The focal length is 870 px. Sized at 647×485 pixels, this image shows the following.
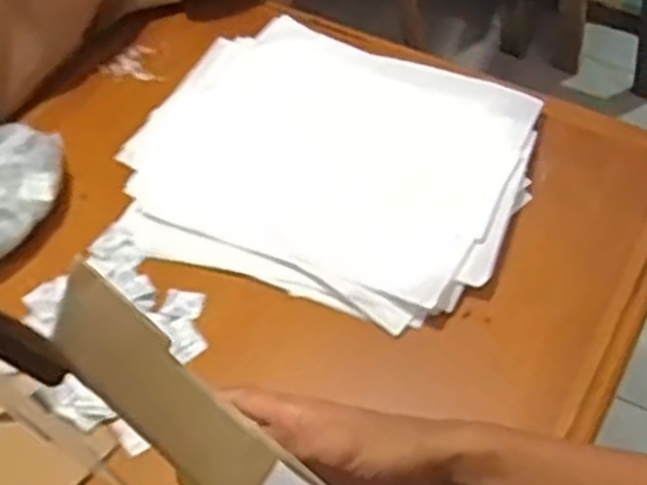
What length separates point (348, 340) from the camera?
0.893m

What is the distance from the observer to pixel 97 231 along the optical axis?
1025 mm

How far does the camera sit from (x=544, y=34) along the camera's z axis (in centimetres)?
201.0

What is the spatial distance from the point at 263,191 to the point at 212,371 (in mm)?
199

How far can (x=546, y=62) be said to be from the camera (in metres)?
2.097

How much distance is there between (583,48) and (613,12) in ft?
0.523

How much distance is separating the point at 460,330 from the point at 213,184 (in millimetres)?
322

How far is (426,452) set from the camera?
45.9 cm

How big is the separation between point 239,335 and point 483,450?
0.498 m

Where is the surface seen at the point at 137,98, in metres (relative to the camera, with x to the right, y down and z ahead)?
(-0.222, -0.181, 1.131)

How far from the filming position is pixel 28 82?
114.0 centimetres

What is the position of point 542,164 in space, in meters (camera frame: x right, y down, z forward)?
(0.250, -0.088, 0.965)

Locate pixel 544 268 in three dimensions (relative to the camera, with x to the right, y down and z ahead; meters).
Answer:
(0.247, 0.030, 0.950)

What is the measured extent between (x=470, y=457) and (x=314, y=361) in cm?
44.6

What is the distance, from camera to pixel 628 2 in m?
1.812

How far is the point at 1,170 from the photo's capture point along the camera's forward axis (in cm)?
101.8

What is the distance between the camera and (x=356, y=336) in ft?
2.925

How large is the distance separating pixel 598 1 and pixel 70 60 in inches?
46.17
